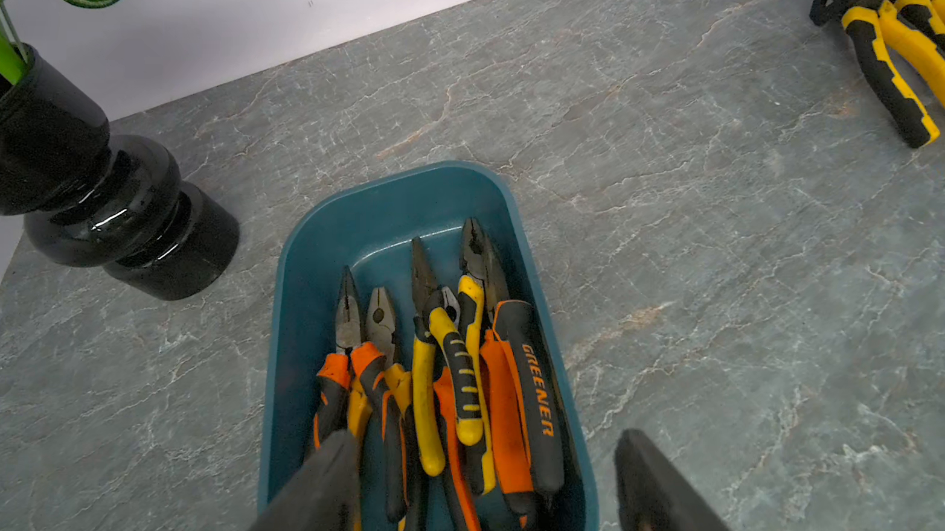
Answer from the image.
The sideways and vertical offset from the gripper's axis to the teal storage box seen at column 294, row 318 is 0.12 m left and 0.08 m down.
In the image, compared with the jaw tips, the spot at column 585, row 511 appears lower.
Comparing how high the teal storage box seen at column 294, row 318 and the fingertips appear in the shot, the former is higher.
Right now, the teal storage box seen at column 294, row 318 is 0.21 m from the gripper tips.
